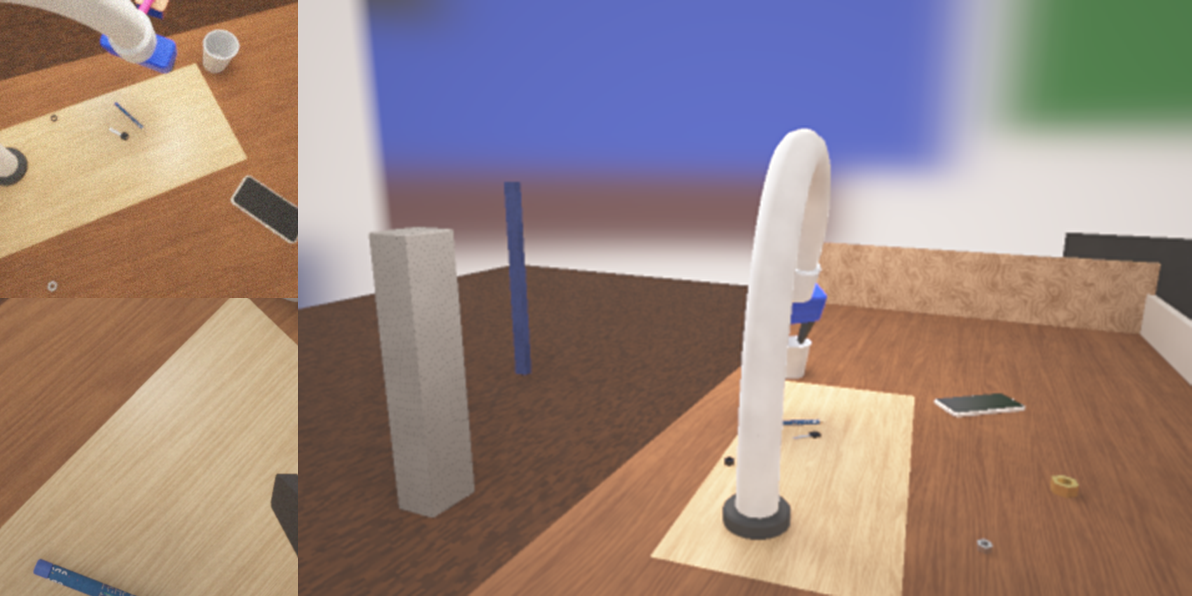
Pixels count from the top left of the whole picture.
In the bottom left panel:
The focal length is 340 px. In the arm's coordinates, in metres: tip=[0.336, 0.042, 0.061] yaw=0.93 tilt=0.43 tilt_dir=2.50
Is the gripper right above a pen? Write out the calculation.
Pen: at (106, 592)
Where the gripper would land: (123, 457)
Gap right in the image ≈ -0.011 m
Gap up in the image ≈ -0.088 m
Image right, in the arm's axes = (cos(yaw), sin(yaw)) = (cos(0.93), sin(0.93)) = (0.598, 0.802)
Image up, in the arm's axes = (-sin(yaw), cos(yaw)) = (-0.802, 0.598)
Move = gap right × image right + gap up × image up = -0.011 × (0.598, 0.802) + (-0.088) × (-0.802, 0.598) = (0.064, -0.061) m
New position = tip + move = (0.336, 0.042) + (0.064, -0.061) = (0.400, -0.019) m
Length of the move = √(0.064² + (-0.061)²) = 0.088 m
Lined up (within 0.02 m)? 0.088 ≥ 0.02, so no
